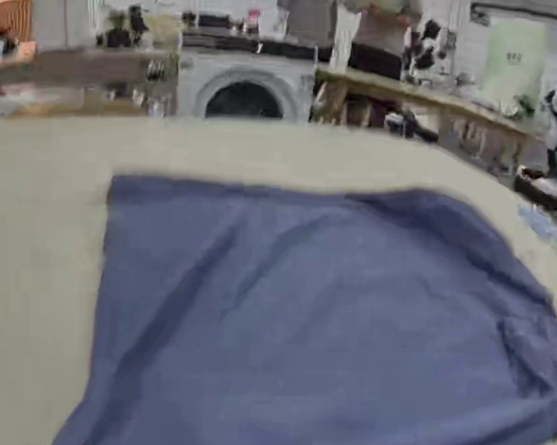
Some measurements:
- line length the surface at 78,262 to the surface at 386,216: 44 cm.
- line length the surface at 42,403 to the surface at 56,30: 652 cm.
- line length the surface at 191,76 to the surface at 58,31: 516 cm.
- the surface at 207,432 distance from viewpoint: 21 cm.
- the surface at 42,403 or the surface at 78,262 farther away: The surface at 78,262.
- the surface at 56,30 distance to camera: 495 cm.
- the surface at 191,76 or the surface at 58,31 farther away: The surface at 58,31.
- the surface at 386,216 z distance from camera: 59 cm.
